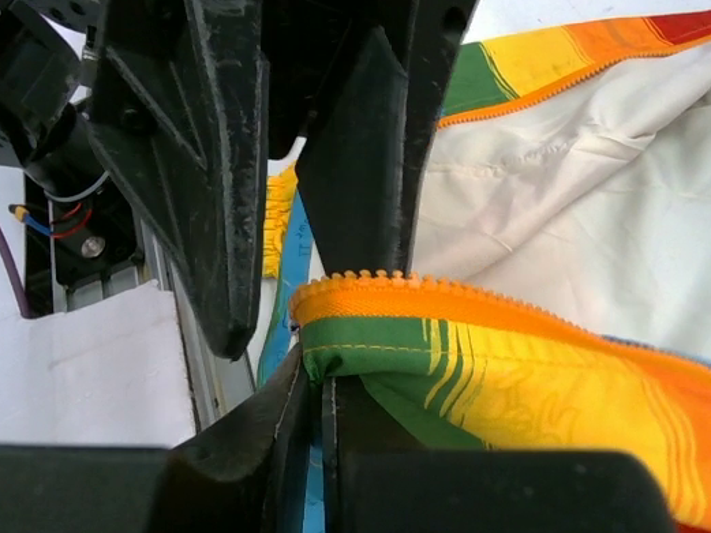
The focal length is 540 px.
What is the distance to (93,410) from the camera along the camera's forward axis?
1.156 feet

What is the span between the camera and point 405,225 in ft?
0.43

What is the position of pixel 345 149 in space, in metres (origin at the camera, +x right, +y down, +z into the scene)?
(-0.003, -0.030, 0.141)

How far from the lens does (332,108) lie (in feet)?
0.49

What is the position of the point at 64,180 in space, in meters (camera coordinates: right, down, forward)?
(-0.223, -0.066, 0.406)

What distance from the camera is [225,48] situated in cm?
10.7

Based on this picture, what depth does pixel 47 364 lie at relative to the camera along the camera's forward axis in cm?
37.8

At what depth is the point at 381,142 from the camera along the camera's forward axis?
13.1cm

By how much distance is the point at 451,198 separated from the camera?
13.66 inches

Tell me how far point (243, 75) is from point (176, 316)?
0.971 feet

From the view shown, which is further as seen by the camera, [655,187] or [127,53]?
[655,187]

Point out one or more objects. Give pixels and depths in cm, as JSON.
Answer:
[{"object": "orange zipper teeth", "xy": [453, 295], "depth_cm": 12.0}]

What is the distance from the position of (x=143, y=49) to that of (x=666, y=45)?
0.39 meters

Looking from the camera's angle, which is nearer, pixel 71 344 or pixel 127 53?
pixel 127 53

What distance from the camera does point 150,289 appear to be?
1.286 ft

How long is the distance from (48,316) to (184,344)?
123 millimetres

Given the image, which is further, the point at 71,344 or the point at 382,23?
the point at 71,344

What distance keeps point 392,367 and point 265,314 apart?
25.9 cm
